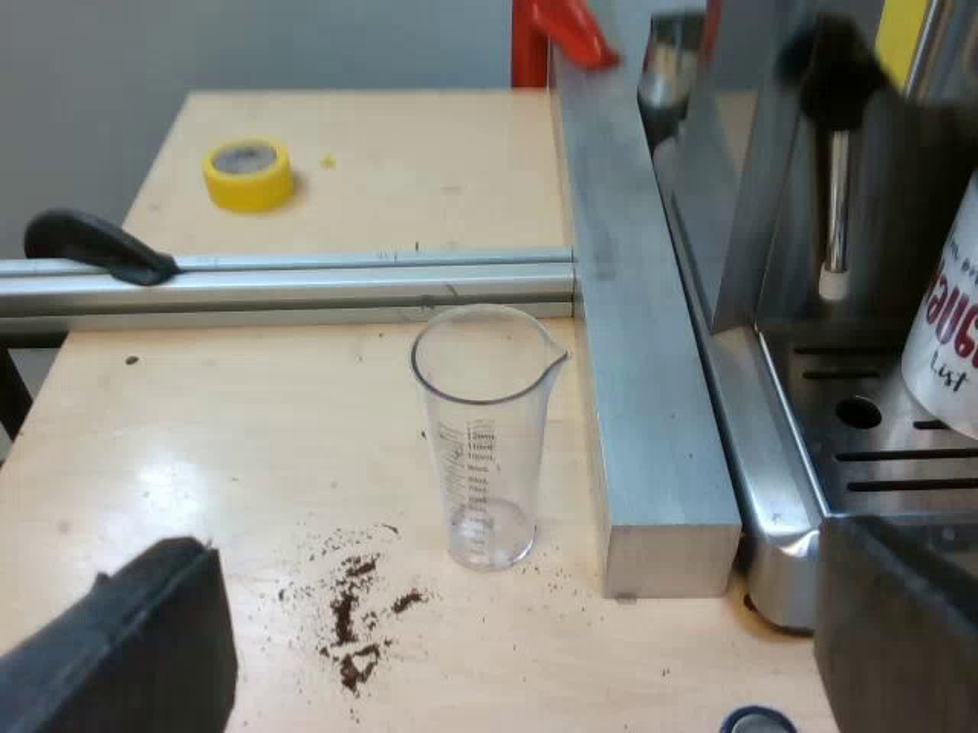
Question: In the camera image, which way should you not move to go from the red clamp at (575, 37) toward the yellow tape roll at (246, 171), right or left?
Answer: right

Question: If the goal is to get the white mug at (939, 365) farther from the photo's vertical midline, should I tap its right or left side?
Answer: left

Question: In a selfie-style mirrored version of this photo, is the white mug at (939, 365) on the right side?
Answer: no

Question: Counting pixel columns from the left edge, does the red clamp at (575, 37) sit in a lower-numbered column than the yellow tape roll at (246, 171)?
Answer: no

